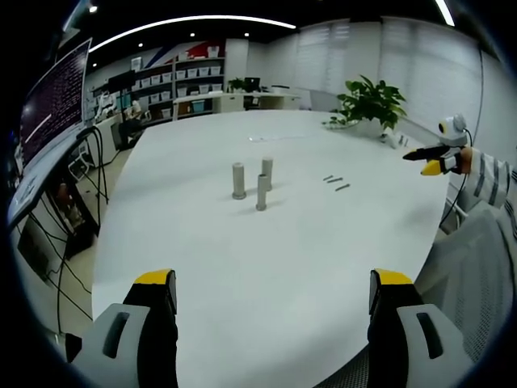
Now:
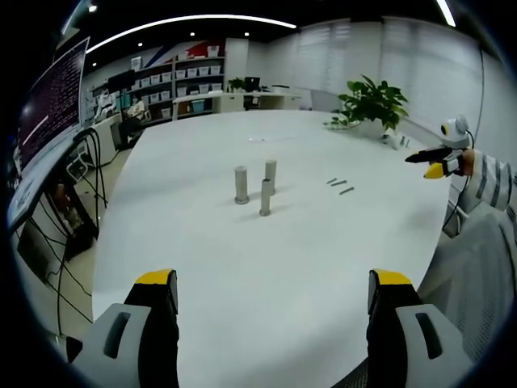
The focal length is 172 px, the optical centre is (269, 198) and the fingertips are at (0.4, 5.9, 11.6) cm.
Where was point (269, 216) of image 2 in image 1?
[265, 210]
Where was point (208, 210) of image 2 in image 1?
[206, 205]
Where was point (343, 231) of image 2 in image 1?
[339, 227]
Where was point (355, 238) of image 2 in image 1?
[351, 234]
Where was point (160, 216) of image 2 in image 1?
[159, 212]
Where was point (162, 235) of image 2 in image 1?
[161, 231]
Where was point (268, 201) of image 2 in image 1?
[265, 196]
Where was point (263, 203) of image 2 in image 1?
[260, 198]
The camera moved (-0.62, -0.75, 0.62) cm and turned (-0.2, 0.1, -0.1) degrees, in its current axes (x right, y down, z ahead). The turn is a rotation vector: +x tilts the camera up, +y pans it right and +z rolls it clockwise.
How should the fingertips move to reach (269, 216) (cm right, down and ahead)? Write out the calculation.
In image 1: (265, 210)
Lens distortion: small
Without the rotation = (265, 210) rotated by (0.2, -0.1, 0.1) degrees = (265, 209)
Parallax in y = 209 − 216 = -7 px, too small to triangulate
Estimated depth ≈ 28.2 cm
Right of the camera = (x − centre x) × depth ÷ focal length = (269 − 269) × 28.2 ÷ 172 = 0.0 cm
Down from the camera = (y − centre y) × depth ÷ focal length = (216 − 198) × 28.2 ÷ 172 = 3.0 cm
From the fingertips = (right, down, depth) − fingertips = (0.0, 3.0, 28.2) − (0.4, 5.9, 11.6) = (-0.4, -2.9, 16.6) cm
Between the fingers? no
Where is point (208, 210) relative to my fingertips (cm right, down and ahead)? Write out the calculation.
In image 1: (206, 205)
Lens distortion: small
Without the rotation = (206, 205) rotated by (0.2, -0.1, 0.1) degrees = (206, 204)
Parallax in y = 204 − 210 = -6 px, too small to triangulate
Estimated depth ≈ 28.1 cm
Right of the camera ≈ -10.5 cm
Down from the camera ≈ 2.1 cm
From the fingertips = (right, down, depth) − fingertips = (-10.5, 2.1, 28.1) − (0.4, 5.9, 11.6) = (-10.9, -3.8, 16.5) cm
Between the fingers? no
